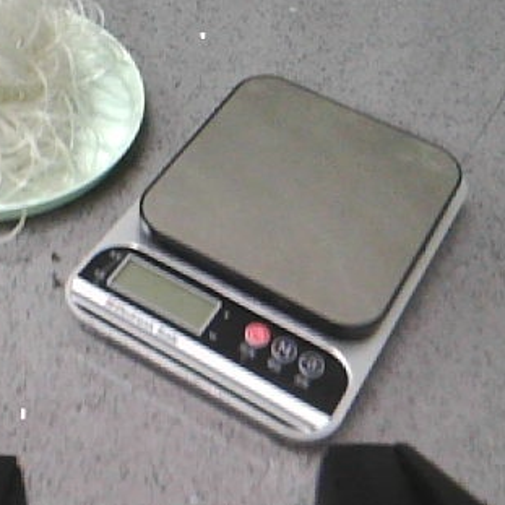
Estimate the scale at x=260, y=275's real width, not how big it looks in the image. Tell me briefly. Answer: Around 13.9cm, I'd say.
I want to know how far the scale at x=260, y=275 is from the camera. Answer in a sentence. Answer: I'd say 38.6cm.
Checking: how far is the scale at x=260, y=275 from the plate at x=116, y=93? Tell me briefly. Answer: Roughly 16.8cm.
